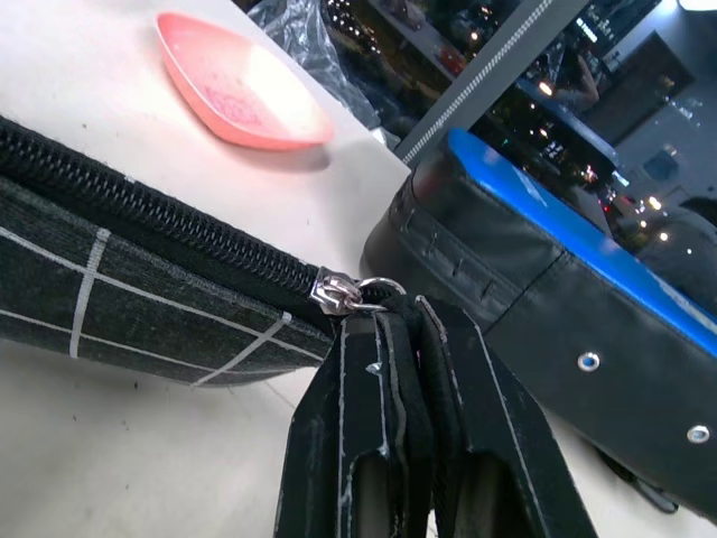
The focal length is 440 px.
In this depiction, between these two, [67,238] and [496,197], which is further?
[496,197]

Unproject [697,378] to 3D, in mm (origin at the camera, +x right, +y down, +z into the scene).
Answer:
(224, 68, 285)

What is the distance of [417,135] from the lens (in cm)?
81.6

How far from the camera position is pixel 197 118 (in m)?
0.340

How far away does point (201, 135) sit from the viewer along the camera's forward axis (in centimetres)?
32.8

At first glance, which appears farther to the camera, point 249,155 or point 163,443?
point 249,155

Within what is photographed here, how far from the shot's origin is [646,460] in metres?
0.320

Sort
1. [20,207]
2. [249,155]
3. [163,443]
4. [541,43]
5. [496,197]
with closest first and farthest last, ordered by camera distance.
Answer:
[20,207]
[163,443]
[496,197]
[249,155]
[541,43]

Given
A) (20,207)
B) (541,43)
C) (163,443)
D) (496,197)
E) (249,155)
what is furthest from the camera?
(541,43)

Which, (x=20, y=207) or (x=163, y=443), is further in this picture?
(x=163, y=443)

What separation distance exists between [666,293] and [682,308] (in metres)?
0.022

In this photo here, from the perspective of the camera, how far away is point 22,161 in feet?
0.253

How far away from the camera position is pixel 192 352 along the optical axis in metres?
0.123

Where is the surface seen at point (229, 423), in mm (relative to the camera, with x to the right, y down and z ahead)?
(-56, 68, 199)

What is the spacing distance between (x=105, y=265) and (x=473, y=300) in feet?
0.791

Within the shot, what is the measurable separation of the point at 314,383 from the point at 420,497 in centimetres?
2.3

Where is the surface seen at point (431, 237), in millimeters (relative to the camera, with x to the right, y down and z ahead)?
(51, -24, 289)

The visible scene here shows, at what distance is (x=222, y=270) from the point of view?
0.307 ft

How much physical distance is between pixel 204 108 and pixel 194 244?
26.7 centimetres

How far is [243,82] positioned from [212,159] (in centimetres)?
12.0

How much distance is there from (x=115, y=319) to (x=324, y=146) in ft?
1.207

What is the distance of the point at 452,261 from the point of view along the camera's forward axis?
0.940 feet

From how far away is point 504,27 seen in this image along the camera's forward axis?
697mm
